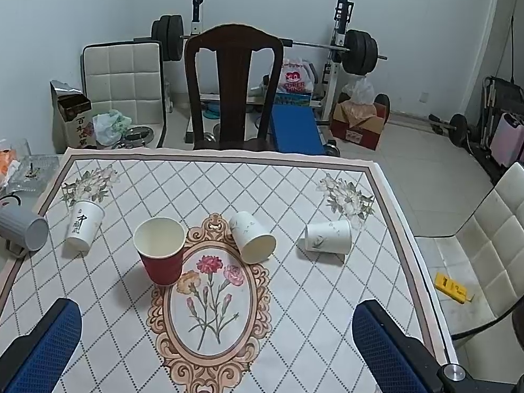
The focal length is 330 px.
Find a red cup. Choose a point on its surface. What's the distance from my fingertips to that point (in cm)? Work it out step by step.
Where the fingertips would meet: at (218, 299), depth ≈ 12.9 cm
Red cup: at (158, 239), depth ≈ 54.8 cm
Forward = object depth − fingertip depth = 54.8 − 12.9 = 41.9 cm
Right of the fingertips ≈ -9.9 cm
Down from the fingertips ≈ 1.5 cm
Straight-line distance = √(forward² + right² + down²) = √(41.9² + (-9.9)² + 1.5²) = 43.1 cm
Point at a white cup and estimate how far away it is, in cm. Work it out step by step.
Position in the image: (255, 244)
Opposite edges: (230, 220), (268, 258)
Span in the image = √((268 − 230)² + (258 − 220)²) = 54 px
Actual span ≈ 10.5 cm
Depth = focal length × actual span ÷ span in the image = 330 × 10.5 ÷ 54 = 64.2 cm
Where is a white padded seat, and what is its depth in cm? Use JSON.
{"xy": [488, 251], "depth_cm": 88.0}
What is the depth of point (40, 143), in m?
1.164
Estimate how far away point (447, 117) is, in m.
2.558
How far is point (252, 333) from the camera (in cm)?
53.1
